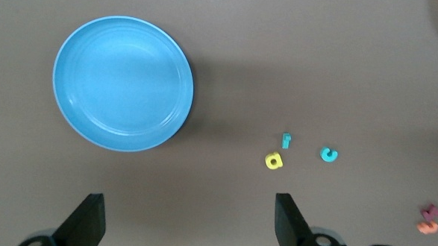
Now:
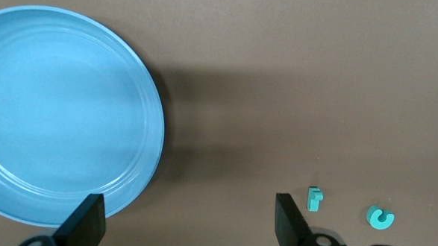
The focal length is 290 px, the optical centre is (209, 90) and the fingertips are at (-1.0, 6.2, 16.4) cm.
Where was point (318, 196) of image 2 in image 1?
[288, 138]
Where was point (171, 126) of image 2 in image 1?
[196, 95]
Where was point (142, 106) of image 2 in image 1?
[179, 82]
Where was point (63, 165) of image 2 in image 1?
[125, 114]
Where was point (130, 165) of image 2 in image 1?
[167, 117]
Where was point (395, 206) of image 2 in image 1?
[339, 147]
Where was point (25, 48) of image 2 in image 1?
[107, 40]
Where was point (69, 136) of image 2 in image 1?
[130, 98]
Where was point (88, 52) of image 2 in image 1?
[146, 44]
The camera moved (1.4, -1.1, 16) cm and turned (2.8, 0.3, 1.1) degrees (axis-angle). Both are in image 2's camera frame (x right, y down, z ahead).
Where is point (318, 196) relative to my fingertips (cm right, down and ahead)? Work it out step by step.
Match in image 1: (288, 138)
Lens distortion: small
Corrected for the turn = (288, 138) rotated by (-2.8, -0.3, -1.1) degrees = (288, 151)
Disparity in y = 151 - 196 = -45 px
Pixels from centre = 151 - 90 = 61 px
Depth = (focal length * move down - pixels from centre * move ahead) / disparity = (290 * (-1.1) - 61 * 16) / (-45) = (-319 - 976) / (-45) = -1295 / (-45) = 28.8 cm
Right of the camera ~ 11.0 cm
Down from the camera ~ 10.7 cm
From the fingertips = (right, down, depth) - fingertips = (11.0, 10.7, 28.8) - (-1.0, 6.2, 16.4) = (12.0, 4.5, 12.4) cm
Between the fingers? no
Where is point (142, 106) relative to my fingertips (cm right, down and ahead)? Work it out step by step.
Match in image 1: (179, 82)
Lens distortion: small
Corrected for the turn = (179, 82) rotated by (-2.8, -0.3, -1.1) degrees = (177, 97)
Disparity in x = 177 - 142 = 35 px
Pixels from centre = 177 - 209 = -32 px
Depth = (focal length * move right - pixels from centre * move ahead) / disparity = (290 * 1.4 - (-32) * 16) / 35 = (406 - (-512)) / 35 = 918 / 35 = 26.2 cm
Right of the camera = (x - centre x) * depth / focal length = (142 - 209) * 26.2 / 290 = -6.1 cm
Down from the camera = (y - centre y) * depth / focal length = (106 - 90) * 26.2 / 290 = 1.4 cm
From the fingertips = (right, down, depth) - fingertips = (-6.1, 1.4, 26.2) - (-1.0, 6.2, 16.4) = (-5.1, -4.8, 9.8) cm
Between the fingers? no
